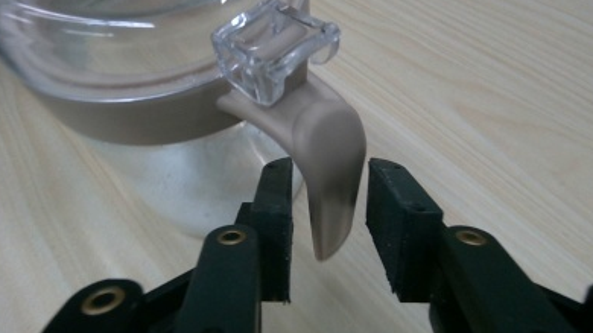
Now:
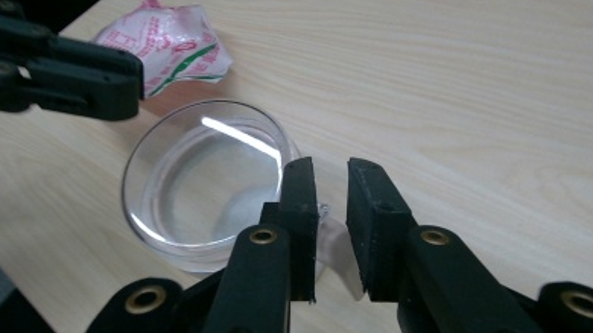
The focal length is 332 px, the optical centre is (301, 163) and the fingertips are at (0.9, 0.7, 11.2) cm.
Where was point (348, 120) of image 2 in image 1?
[376, 49]
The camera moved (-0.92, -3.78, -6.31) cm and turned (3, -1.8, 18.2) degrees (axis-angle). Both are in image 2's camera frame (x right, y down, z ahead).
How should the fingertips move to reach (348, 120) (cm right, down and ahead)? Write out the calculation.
Same point in image 1: (376, 49)
Lens distortion: small
With the camera's turn undone = (376, 49) rotated by (-3, 1.8, -18.2) degrees = (349, 48)
Parallax in y = 48 - 120 = -72 px
Pixels from centre = 48 - 163 = -115 px
Depth = (focal length * move down - pixels from centre * move ahead) / parallax = (332 * (-3.78) - (-115) * (-6.31)) / (-72) = (-1254.96 - 725.65) / (-72) = -1980.61 / (-72) = 27.5 cm
Right of the camera = (x - centre x) * depth / focal length = (348 - 301) * 27.5 / 332 = 3.9 cm
Down from the camera = (y - centre y) * depth / focal length = (120 - 163) * 27.5 / 332 = -3.6 cm
Offset = (right, down, depth) - fingertips = (3.9, -3.6, 27.5) - (0.9, 0.7, 11.2) = (3.0, -4.3, 16.3) cm
Between the fingers? no
